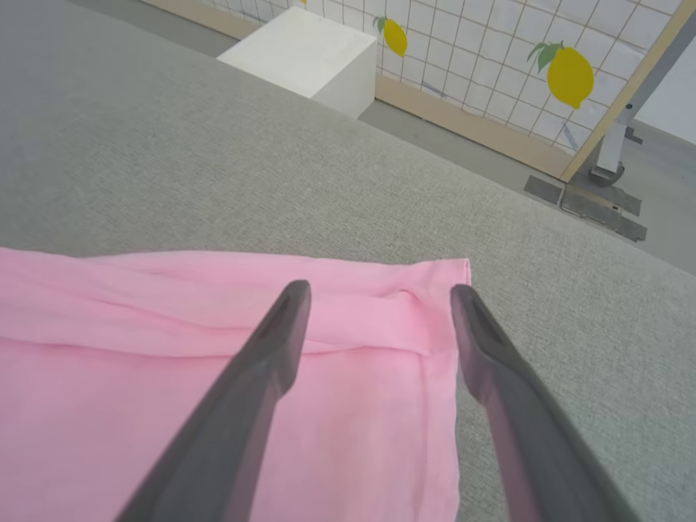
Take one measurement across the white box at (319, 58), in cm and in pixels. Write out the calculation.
True span ≈ 26.4 cm
Edge pixels: (256, 31), (374, 82)
Span in pixels = √((374 − 256)² + (82 − 31)²) = 129 px
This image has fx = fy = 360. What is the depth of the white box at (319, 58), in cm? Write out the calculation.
Distance from the camera = focal length × true span ÷ span in pixels = 360 × 26.4 ÷ 129 = 73.7 cm
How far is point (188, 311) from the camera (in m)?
0.172
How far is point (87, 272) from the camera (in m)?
0.175
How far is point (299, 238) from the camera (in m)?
0.223
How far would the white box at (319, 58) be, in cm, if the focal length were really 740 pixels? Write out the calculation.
Distance from the camera = focal length × true span ÷ span in pixels = 740 × 26.4 ÷ 129 = 151.4 cm
